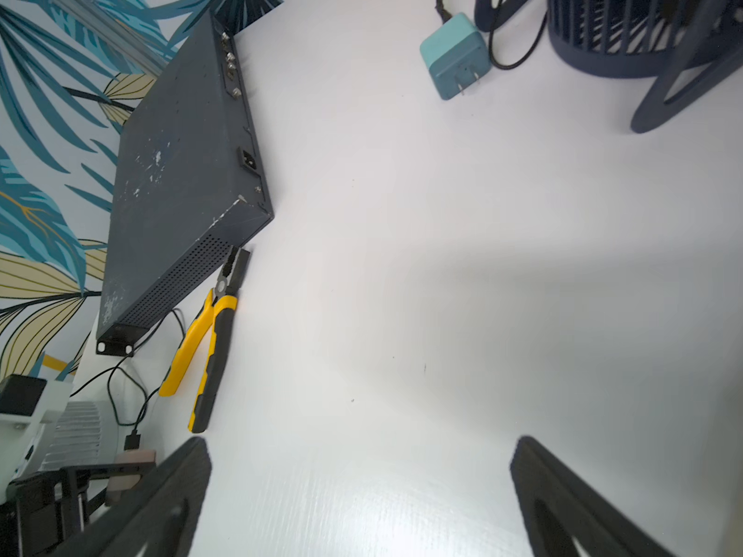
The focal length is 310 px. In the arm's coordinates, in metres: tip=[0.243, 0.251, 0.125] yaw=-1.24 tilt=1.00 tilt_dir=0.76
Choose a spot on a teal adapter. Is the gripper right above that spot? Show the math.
Teal adapter: pixel (454, 49)
Where the gripper would land: (465, 437)
Gap right in the image: about 0.032 m, ignoring height (the point only appears left of the landing spot because of the viewpoint)
Gap up in the image: about 0.246 m
Image right, in the arm's axes = (cos(yaw), sin(yaw)) = (cos(-1.24), sin(-1.24)) = (0.325, -0.946)
Image up, in the arm's axes = (-sin(yaw), cos(yaw)) = (0.946, 0.325)
Move = gap right * image right + gap up * image up = 0.032 * (0.325, -0.946) + 0.246 * (0.946, 0.325) = (0.243, 0.050) m
Goal = tip + move = (0.243, 0.251) + (0.243, 0.050) = (0.486, 0.301) m
Distance to move = sqrt(0.243^2 + 0.050^2) = 0.248 m
Lined up (within 0.02 m)? 0.248 >= 0.02, so no
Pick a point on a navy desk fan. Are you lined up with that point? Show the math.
Navy desk fan: pixel (612, 37)
Where the gripper would land: (465, 437)
Gap right in the image: about 0.117 m
Gap up in the image: about 0.201 m
Image right, in the arm's axes = (cos(yaw), sin(yaw)) = (cos(-1.24), sin(-1.24)) = (0.325, -0.946)
Image up, in the arm's axes = (-sin(yaw), cos(yaw)) = (0.946, 0.325)
Move = gap right * image right + gap up * image up = 0.117 * (0.325, -0.946) + 0.201 * (0.946, 0.325) = (0.228, -0.045) m
Goal = tip + move = (0.243, 0.251) + (0.228, -0.045) = (0.471, 0.206) m
Distance to move = sqrt(0.228^2 + (-0.045)^2) = 0.232 m
Lined up (within 0.02 m)? 0.232 >= 0.02, so no
